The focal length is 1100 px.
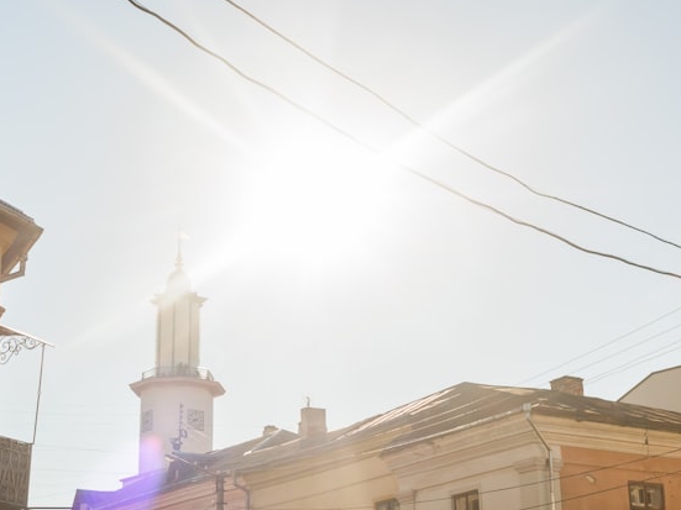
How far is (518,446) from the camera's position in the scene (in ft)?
78.8

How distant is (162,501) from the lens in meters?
38.8

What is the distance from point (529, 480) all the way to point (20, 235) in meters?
11.7

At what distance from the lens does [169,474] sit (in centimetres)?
4035

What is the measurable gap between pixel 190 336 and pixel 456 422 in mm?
35342

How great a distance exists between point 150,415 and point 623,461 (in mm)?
36881

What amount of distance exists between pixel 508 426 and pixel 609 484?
2530mm

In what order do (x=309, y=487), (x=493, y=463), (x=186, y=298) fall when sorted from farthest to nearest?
1. (x=186, y=298)
2. (x=309, y=487)
3. (x=493, y=463)

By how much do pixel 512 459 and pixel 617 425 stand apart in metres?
2.48

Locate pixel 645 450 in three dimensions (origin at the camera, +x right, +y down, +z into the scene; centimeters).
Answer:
(678, 437, 2508)

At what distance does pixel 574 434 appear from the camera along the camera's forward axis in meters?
24.1

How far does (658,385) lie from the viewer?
5321 centimetres

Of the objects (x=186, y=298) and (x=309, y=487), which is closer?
(x=309, y=487)

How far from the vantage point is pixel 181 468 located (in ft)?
131

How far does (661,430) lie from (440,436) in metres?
4.89

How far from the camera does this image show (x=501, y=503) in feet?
79.3

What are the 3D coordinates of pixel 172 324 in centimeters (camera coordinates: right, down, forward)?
(-928, 382, 6013)

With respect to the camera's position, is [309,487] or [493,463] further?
[309,487]

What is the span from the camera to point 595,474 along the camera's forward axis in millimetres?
24109

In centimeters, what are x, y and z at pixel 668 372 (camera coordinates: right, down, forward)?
(1542, 559, 5345)

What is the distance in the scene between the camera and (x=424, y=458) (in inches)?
1049

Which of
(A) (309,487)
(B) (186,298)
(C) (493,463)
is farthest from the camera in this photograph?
(B) (186,298)
